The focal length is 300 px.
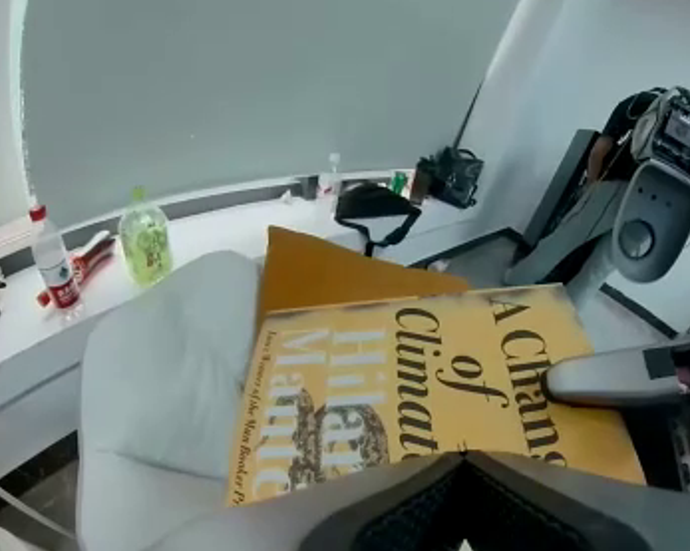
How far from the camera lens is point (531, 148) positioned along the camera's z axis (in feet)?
5.285

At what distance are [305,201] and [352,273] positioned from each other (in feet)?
1.878

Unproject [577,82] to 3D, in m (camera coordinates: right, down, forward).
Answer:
(1.449, -1.411, 1.469)

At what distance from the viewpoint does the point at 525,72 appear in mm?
1161

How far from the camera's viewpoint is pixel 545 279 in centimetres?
132.3

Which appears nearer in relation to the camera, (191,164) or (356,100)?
(191,164)

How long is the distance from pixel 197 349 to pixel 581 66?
96.16 inches

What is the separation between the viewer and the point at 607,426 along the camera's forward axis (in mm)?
111

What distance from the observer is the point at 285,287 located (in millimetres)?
589

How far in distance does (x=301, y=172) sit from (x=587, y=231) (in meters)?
1.207

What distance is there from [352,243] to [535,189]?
177.2 cm

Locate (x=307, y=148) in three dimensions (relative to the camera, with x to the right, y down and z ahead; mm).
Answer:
(-134, -406, 979)

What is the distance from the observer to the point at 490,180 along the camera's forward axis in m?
1.520

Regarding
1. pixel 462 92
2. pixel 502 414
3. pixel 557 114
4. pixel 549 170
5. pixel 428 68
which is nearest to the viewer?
pixel 502 414

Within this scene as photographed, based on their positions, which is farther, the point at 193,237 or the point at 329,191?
the point at 329,191

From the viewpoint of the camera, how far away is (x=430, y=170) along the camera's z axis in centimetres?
125.0

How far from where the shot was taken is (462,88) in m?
1.257

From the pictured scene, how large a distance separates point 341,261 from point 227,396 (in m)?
0.331

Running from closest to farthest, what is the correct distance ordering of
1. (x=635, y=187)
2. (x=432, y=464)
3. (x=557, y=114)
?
1. (x=432, y=464)
2. (x=635, y=187)
3. (x=557, y=114)

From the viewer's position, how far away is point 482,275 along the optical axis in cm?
167.3

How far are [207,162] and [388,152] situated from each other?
0.720 metres

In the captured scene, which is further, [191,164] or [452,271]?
[452,271]

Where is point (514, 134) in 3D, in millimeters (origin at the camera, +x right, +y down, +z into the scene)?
(845, -793, 1366)
